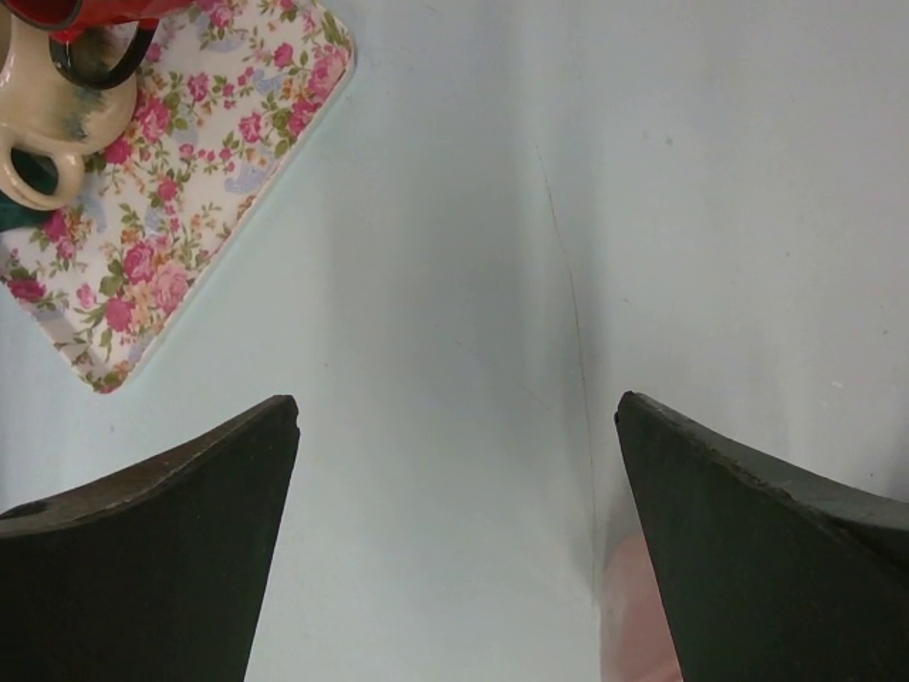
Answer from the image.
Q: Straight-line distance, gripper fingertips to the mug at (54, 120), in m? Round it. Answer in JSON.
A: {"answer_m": 0.34}
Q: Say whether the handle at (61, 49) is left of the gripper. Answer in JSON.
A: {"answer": true}
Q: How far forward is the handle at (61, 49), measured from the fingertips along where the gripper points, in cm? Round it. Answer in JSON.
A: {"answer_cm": 25}
